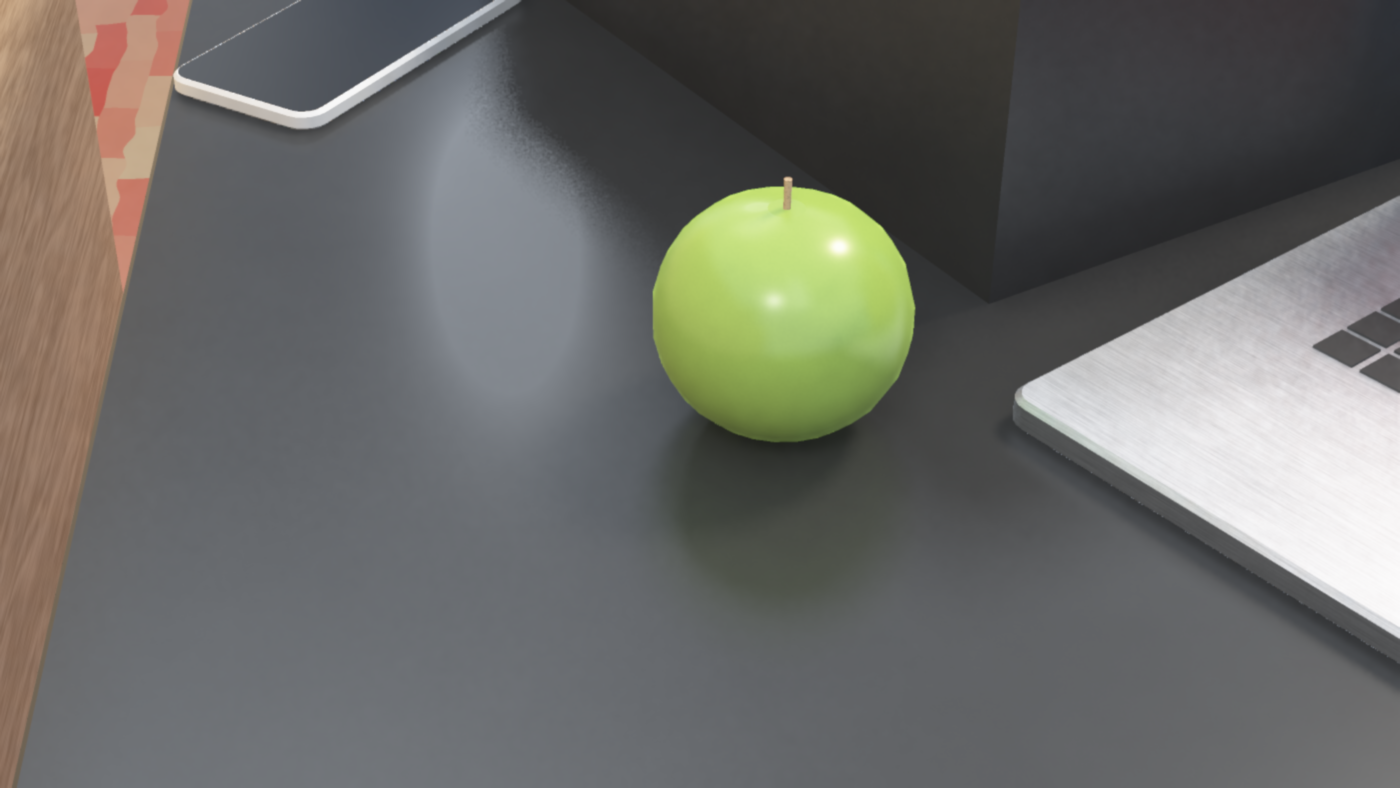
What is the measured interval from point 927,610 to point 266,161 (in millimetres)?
360

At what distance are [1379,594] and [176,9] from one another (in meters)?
2.15

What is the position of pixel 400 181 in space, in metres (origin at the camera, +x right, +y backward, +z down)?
(-0.117, -0.840, -0.083)

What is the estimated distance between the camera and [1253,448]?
680mm

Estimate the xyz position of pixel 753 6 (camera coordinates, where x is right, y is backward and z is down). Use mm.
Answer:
(21, -847, -152)

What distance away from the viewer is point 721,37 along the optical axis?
0.87 m

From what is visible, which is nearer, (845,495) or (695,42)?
(845,495)

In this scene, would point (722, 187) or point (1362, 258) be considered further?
point (722, 187)

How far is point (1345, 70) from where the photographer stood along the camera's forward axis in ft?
2.69

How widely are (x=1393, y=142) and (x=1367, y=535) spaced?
0.882ft

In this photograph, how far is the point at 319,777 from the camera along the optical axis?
571 mm

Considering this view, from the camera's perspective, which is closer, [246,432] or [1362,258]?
[246,432]

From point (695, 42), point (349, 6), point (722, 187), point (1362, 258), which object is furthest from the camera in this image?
point (349, 6)

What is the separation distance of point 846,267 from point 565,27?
343mm

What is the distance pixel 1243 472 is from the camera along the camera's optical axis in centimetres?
66.9

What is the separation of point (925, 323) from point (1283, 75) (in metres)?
0.17

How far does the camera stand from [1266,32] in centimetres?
78.2

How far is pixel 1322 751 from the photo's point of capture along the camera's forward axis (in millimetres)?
584

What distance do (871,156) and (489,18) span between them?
0.23 metres

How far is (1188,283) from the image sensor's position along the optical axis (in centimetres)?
78.5

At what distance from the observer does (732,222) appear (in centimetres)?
66.7

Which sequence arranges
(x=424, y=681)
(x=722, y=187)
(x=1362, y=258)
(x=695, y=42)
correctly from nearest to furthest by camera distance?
(x=424, y=681) < (x=1362, y=258) < (x=722, y=187) < (x=695, y=42)

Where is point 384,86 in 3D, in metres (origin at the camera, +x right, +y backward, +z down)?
(-0.132, -0.905, -0.129)
